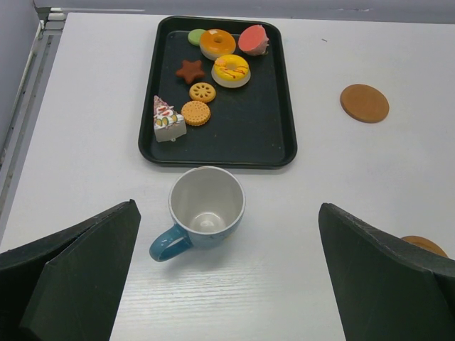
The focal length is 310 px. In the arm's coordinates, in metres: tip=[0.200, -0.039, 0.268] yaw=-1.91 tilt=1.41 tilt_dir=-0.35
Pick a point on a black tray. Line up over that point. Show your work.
Black tray: at (288, 106)
Where the gripper would land: (217, 293)
Offset right in the picture ≈ 0.105 m
Offset up in the picture ≈ 0.297 m
Picture right, in the arm's axes = (cos(yaw), sin(yaw)) = (cos(-1.91), sin(-1.91)) = (-0.333, -0.943)
Picture up, in the arm's axes = (-sin(yaw), cos(yaw)) = (0.943, -0.333)
Move = offset right × picture right + offset up × picture up = 0.105 × (-0.333, -0.943) + 0.297 × (0.943, -0.333) = (0.245, -0.198) m
Goal = tip + move = (0.200, -0.039) + (0.245, -0.198) = (0.445, -0.237) m
Length of the move = √(0.245² + (-0.198)²) = 0.315 m
Lined up before the move (within 0.02 m)? 0.315 ≥ 0.02, so no
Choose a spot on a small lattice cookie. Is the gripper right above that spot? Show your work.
Small lattice cookie: at (202, 91)
Where the gripper would land: (217, 293)
Offset right in the picture ≈ -0.041 m
Offset up in the picture ≈ 0.323 m
Picture right, in the arm's axes = (cos(yaw), sin(yaw)) = (cos(-1.91), sin(-1.91)) = (-0.333, -0.943)
Picture up, in the arm's axes = (-sin(yaw), cos(yaw)) = (0.943, -0.333)
Move = offset right × picture right + offset up × picture up = -0.041 × (-0.333, -0.943) + 0.323 × (0.943, -0.333) = (0.318, -0.069) m
Goal = tip + move = (0.200, -0.039) + (0.318, -0.069) = (0.518, -0.108) m
Length of the move = √(0.318² + (-0.069)²) = 0.325 m
Lined up (within 0.02 m)? 0.325 ≥ 0.02, so no
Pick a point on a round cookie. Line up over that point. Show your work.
Round cookie: at (195, 112)
Where the gripper would land: (217, 293)
Offset right in the picture ≈ -0.049 m
Offset up in the picture ≈ 0.274 m
Picture right, in the arm's axes = (cos(yaw), sin(yaw)) = (cos(-1.91), sin(-1.91)) = (-0.333, -0.943)
Picture up, in the arm's axes = (-sin(yaw), cos(yaw)) = (0.943, -0.333)
Move = offset right × picture right + offset up × picture up = -0.049 × (-0.333, -0.943) + 0.274 × (0.943, -0.333) = (0.275, -0.045) m
Goal = tip + move = (0.200, -0.039) + (0.275, -0.045) = (0.475, -0.084) m
Length of the move = √(0.275² + (-0.045)²) = 0.279 m
Lined up before the move (within 0.02 m)? 0.279 ≥ 0.02, so no
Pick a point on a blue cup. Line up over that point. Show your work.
Blue cup: at (206, 206)
Where the gripper would land: (217, 293)
Offset right in the picture ≈ -0.020 m
Offset up in the picture ≈ 0.105 m
Picture right, in the arm's axes = (cos(yaw), sin(yaw)) = (cos(-1.91), sin(-1.91)) = (-0.333, -0.943)
Picture up, in the arm's axes = (-sin(yaw), cos(yaw)) = (0.943, -0.333)
Move = offset right × picture right + offset up × picture up = -0.020 × (-0.333, -0.943) + 0.105 × (0.943, -0.333) = (0.106, -0.016) m
Goal = tip + move = (0.200, -0.039) + (0.106, -0.016) = (0.306, -0.055) m
Length of the move = √(0.106² + (-0.016)²) = 0.107 m
Lined up before the move (within 0.02 m)? 0.107 ≥ 0.02, so no
